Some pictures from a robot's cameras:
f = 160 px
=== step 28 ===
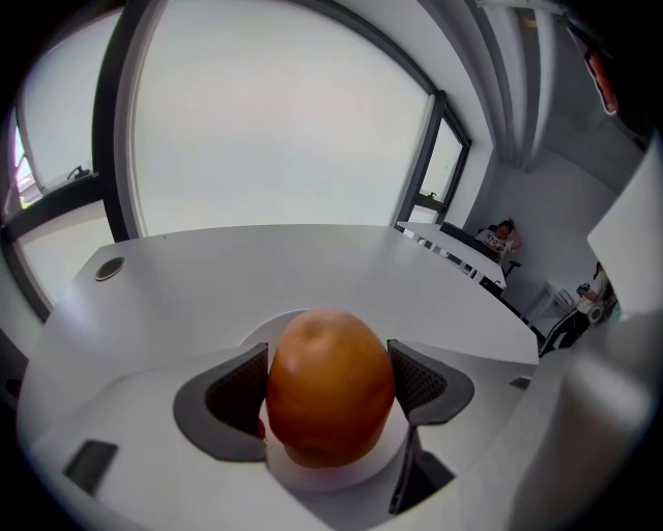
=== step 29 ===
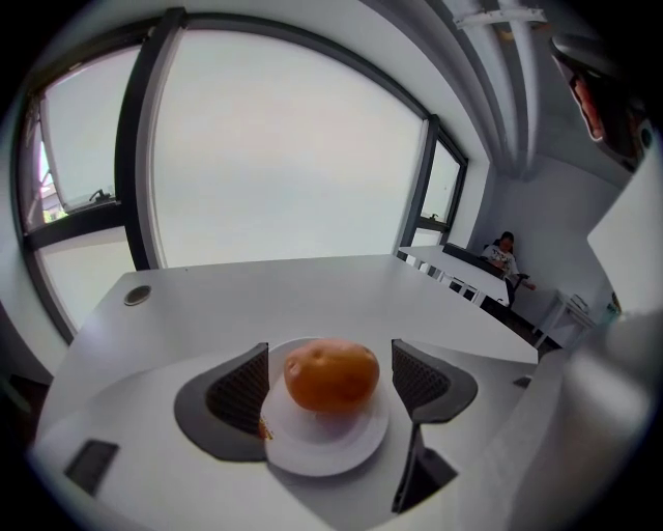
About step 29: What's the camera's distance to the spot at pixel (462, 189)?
1357 mm
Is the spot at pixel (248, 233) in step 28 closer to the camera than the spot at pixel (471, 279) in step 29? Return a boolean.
true
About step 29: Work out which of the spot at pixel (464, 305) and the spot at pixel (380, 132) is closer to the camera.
the spot at pixel (464, 305)
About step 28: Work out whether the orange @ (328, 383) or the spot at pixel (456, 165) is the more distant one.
the spot at pixel (456, 165)
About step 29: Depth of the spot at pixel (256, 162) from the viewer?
546 mm
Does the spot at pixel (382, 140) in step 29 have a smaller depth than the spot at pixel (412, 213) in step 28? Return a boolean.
true
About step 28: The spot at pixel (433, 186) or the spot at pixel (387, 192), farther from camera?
the spot at pixel (433, 186)
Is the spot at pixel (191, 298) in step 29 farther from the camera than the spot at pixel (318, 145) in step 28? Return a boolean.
false
